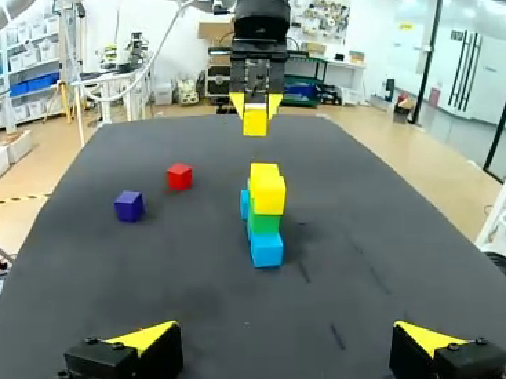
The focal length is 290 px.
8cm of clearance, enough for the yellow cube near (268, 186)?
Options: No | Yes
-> Yes
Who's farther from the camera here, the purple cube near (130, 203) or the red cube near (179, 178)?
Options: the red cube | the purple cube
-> the red cube
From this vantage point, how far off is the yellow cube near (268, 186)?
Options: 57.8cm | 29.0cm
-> 29.0cm
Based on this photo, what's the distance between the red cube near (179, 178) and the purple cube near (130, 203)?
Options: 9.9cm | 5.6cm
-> 9.9cm
